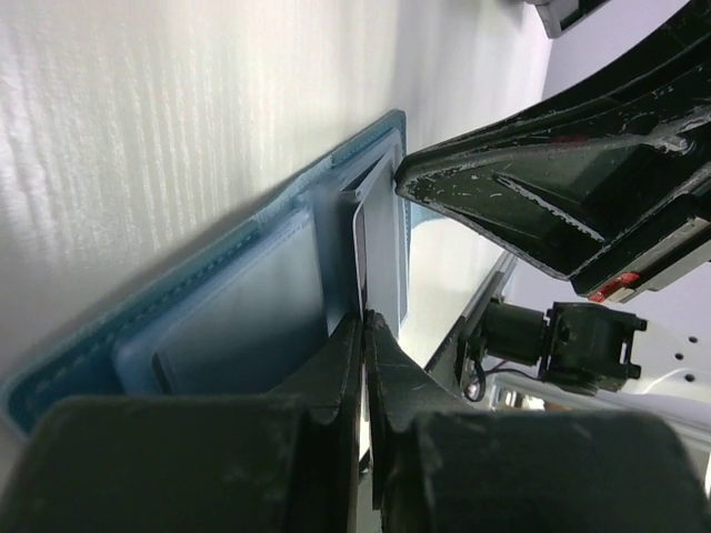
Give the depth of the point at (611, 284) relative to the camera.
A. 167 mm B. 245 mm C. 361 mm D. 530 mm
A.
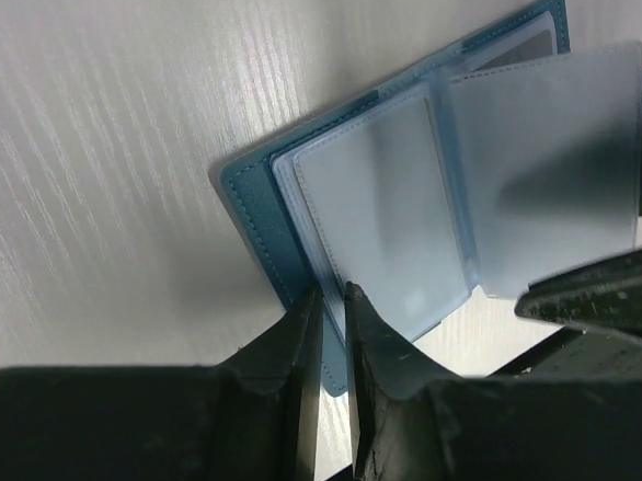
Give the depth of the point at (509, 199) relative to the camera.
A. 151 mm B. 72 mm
A.
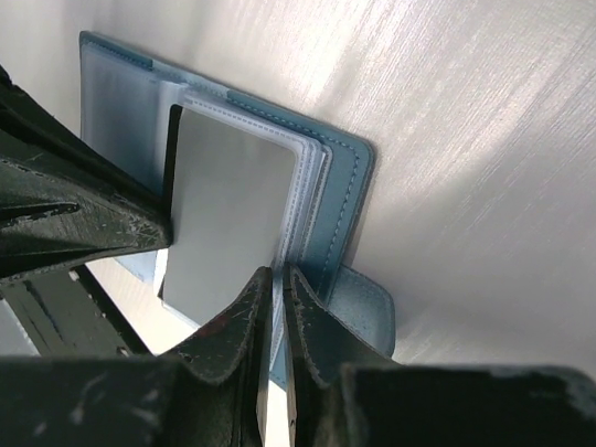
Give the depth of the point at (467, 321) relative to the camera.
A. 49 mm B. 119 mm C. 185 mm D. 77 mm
B.
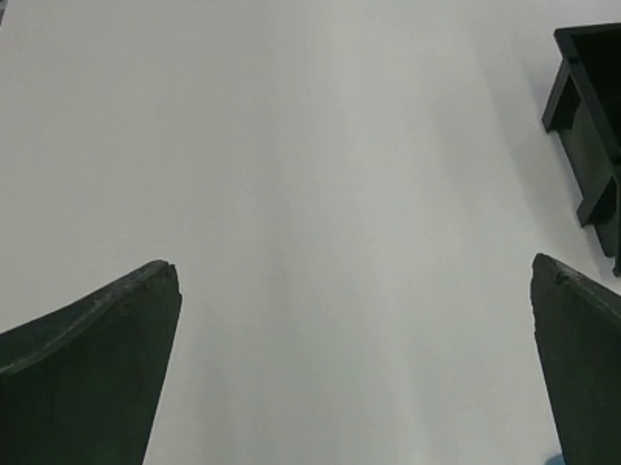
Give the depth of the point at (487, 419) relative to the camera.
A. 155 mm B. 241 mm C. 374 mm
C.
